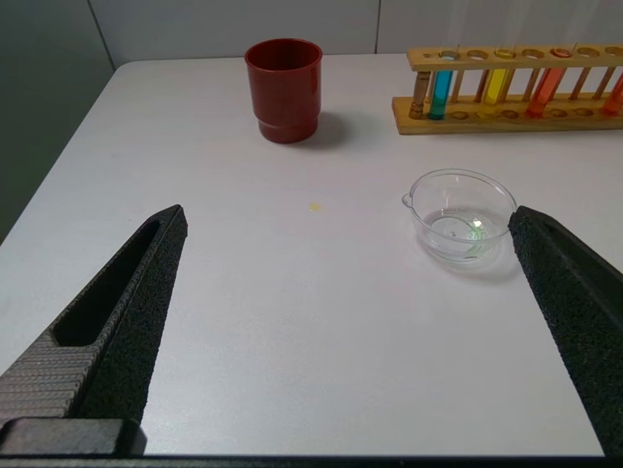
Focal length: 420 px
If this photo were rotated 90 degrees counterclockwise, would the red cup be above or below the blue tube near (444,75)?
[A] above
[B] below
[B]
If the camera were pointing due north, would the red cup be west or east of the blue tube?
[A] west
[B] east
[A]
